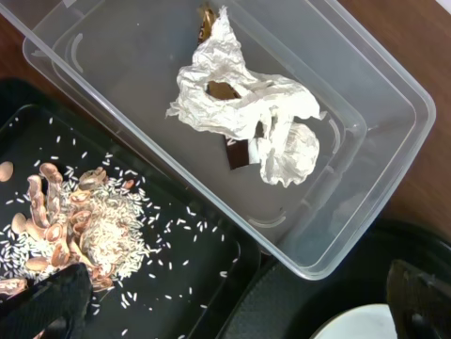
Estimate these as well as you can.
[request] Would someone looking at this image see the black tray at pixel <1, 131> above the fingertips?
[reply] Yes.
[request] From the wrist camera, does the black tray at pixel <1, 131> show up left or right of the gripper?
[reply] The black tray at pixel <1, 131>? left.
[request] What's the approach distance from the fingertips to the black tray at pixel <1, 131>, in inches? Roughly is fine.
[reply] 7 inches or so.
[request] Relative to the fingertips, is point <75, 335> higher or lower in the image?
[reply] In the image, point <75, 335> appears lower than the fingertips.
